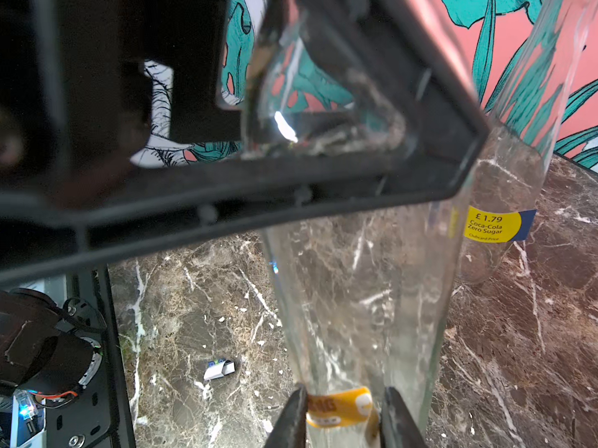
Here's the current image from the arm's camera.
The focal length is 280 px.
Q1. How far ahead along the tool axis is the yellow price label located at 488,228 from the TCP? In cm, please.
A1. 18.8

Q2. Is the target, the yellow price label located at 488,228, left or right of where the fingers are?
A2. right

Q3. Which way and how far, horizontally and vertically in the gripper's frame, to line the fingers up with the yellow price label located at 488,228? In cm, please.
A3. right 14.1, down 2.5

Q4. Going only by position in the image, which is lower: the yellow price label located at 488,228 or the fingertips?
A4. the fingertips

